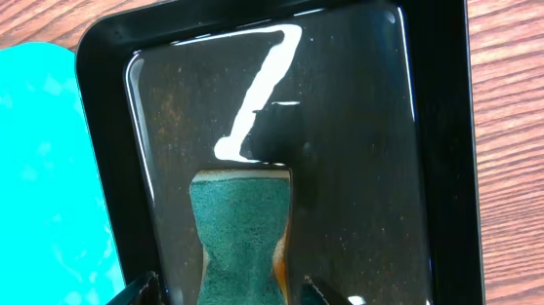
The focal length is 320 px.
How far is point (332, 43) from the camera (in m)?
0.179
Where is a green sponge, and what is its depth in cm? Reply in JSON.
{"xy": [241, 239], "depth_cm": 18.0}
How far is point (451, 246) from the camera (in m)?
0.170
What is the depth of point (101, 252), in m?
0.226
